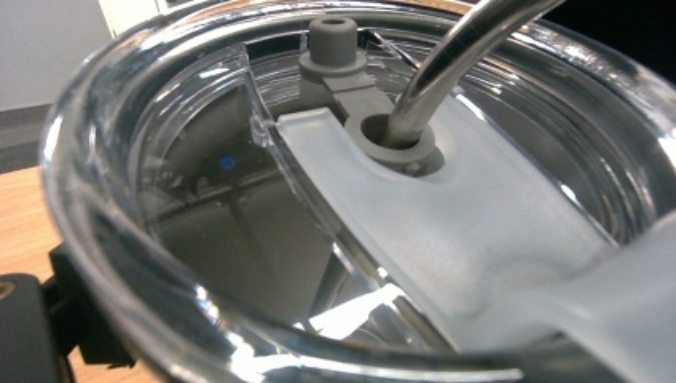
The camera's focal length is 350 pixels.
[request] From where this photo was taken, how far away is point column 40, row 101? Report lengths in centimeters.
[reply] It's roughly 138.1 cm from the lens.
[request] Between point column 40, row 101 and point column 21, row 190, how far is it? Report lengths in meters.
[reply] roughly 1.396 m
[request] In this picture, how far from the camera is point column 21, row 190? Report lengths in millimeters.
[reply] I'd say 352 mm.
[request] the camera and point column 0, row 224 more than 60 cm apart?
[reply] No
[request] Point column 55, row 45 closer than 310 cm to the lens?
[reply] Yes
